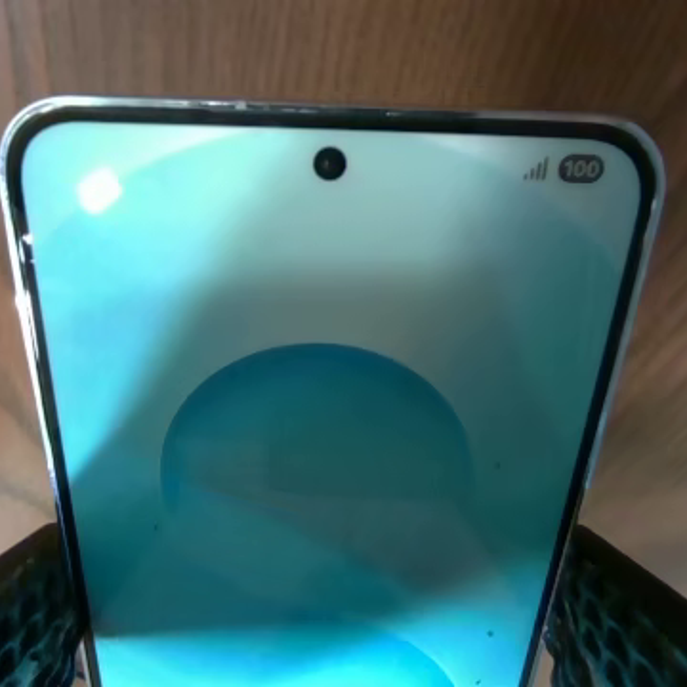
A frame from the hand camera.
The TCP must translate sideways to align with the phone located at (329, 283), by 0.4 cm right.
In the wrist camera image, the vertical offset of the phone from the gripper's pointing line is 4.8 cm up.
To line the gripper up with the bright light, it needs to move 2.1 cm left.
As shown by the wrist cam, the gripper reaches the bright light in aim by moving up.
